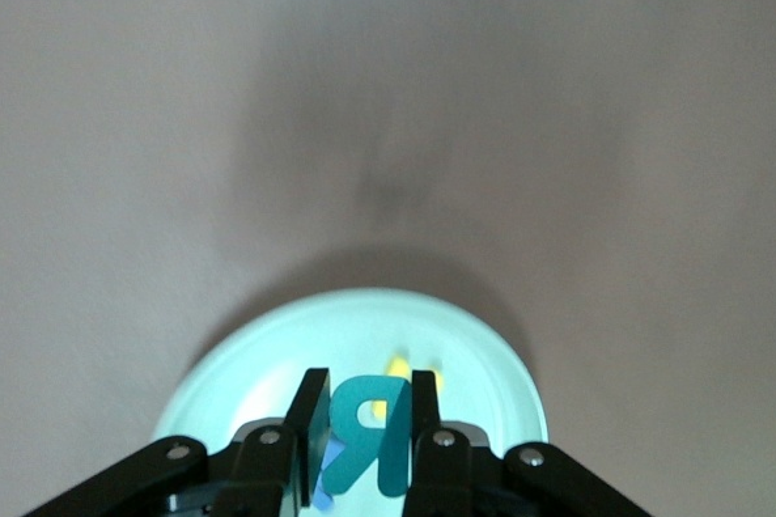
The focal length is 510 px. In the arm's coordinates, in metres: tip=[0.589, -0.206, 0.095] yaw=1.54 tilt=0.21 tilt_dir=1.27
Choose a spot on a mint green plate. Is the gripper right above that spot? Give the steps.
Mint green plate: pixel (351, 333)
Where the gripper would land: (368, 416)
Offset right in the image ≈ 0.004 m
Offset up in the image ≈ -0.005 m, after correcting for the viewing angle (in raw pixels, the point is above the landing spot)
Image right, in the arm's axes = (cos(yaw), sin(yaw)) = (cos(1.54), sin(1.54)) = (0.031, 1.000)
Image up, in the arm's axes = (-sin(yaw), cos(yaw)) = (-1.000, 0.031)
Move = offset right * image right + offset up * image up = 0.004 * (0.031, 1.000) + (-0.005) * (-1.000, 0.031) = (0.005, 0.004) m
New position = tip + move = (0.589, -0.206) + (0.005, 0.004) = (0.594, -0.202) m
Distance to move = sqrt(0.005^2 + 0.004^2) = 0.006 m
Lined up (within 0.02 m)? 0.006 < 0.02, so yes
